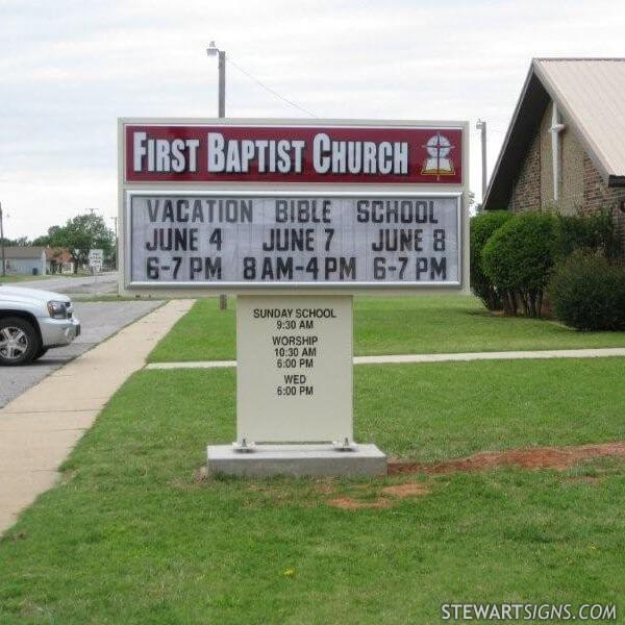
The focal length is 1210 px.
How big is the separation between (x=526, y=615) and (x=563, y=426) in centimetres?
598

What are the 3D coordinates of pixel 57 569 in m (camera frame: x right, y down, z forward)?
(-1.38, 1.39, 6.54)

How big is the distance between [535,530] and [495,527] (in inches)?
10.3

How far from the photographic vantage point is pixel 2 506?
331 inches

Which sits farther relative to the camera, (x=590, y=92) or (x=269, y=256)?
(x=590, y=92)

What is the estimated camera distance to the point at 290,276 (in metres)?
9.40

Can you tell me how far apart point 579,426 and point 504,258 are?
750 inches

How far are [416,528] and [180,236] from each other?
3252 mm

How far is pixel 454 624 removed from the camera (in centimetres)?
551

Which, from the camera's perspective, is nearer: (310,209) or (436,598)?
(436,598)

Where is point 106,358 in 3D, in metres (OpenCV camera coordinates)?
(-3.54, 0.80, 20.78)

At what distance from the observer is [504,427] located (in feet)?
37.7

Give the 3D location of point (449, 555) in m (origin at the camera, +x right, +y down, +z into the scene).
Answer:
(0.76, 1.35, 6.68)

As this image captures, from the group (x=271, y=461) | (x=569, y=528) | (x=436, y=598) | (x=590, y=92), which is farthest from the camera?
(x=590, y=92)

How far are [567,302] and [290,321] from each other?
632 inches

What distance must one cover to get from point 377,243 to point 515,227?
20.9m

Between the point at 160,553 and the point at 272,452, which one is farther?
the point at 272,452

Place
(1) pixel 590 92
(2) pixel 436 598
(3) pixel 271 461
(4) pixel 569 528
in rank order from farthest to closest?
(1) pixel 590 92
(3) pixel 271 461
(4) pixel 569 528
(2) pixel 436 598

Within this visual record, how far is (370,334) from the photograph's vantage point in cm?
2531

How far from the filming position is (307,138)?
9.42m

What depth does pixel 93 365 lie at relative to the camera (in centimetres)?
1956

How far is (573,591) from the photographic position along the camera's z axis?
596 cm

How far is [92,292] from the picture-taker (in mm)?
66125
